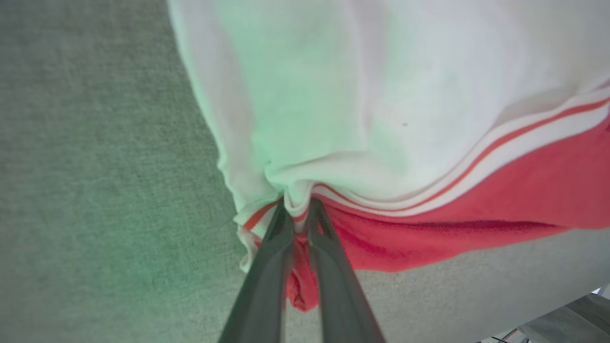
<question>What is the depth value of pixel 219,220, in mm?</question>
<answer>101 millimeters</answer>
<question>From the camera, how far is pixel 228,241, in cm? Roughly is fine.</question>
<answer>11 centimeters</answer>
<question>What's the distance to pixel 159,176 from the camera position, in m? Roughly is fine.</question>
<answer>0.09 meters</answer>
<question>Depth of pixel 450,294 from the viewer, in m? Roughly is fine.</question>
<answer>0.16 meters</answer>
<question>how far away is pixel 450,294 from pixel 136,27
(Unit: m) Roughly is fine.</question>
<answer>0.22 meters</answer>
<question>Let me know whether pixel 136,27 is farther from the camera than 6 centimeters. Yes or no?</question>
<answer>yes</answer>
